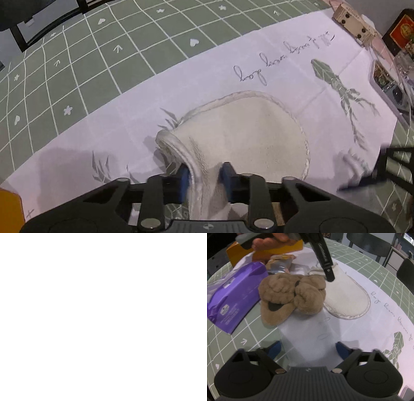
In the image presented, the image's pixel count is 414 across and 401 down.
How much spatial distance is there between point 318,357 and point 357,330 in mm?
89

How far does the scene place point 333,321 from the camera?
0.178 meters

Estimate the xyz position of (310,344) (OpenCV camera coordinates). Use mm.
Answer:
(2, 40, 158)

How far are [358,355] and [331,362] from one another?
0.263 feet

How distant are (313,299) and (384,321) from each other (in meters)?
0.181

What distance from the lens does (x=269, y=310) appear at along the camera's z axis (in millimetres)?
165

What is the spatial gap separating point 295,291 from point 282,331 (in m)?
0.074

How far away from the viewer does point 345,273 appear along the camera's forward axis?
0.233 meters

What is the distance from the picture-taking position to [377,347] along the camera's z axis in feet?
0.496

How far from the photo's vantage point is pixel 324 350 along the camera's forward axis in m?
0.153

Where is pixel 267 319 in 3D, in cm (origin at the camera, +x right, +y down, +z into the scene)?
(-7.2, 0.0, 15.6)

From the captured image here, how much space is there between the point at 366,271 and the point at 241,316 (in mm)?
396

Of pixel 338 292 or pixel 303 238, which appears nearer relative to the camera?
pixel 303 238

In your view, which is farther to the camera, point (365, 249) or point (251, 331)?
point (365, 249)

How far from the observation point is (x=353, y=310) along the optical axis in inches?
7.46

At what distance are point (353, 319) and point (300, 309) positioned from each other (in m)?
0.107

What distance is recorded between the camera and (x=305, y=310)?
0.145m

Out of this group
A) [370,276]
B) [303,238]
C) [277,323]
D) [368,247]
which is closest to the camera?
[303,238]

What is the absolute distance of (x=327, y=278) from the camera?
0.633 feet

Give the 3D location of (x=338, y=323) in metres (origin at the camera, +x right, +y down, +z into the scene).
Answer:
(0.055, 0.007, 0.176)

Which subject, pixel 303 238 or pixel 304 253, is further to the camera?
pixel 304 253

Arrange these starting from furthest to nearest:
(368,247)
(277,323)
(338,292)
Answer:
(368,247), (338,292), (277,323)

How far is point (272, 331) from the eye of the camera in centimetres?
16.7
